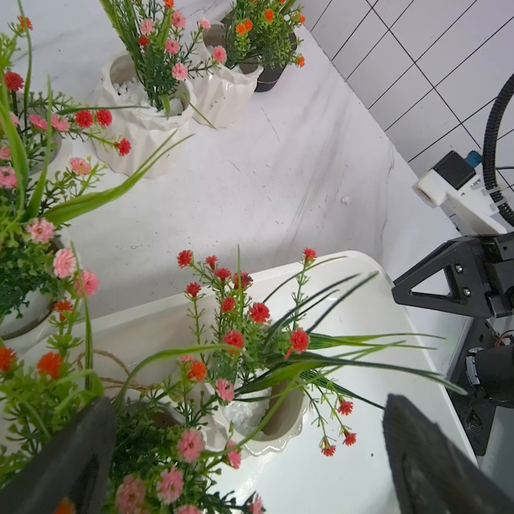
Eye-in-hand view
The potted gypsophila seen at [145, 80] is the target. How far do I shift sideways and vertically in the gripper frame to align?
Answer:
Left by 3.2 inches, up by 2.7 inches
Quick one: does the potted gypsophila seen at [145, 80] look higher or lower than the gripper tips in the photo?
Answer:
Higher
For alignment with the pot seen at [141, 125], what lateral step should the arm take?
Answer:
Left by 3.3 inches
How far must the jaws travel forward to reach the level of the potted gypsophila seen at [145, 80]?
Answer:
Approximately 9.3 inches
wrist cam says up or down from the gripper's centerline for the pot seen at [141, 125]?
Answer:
Up
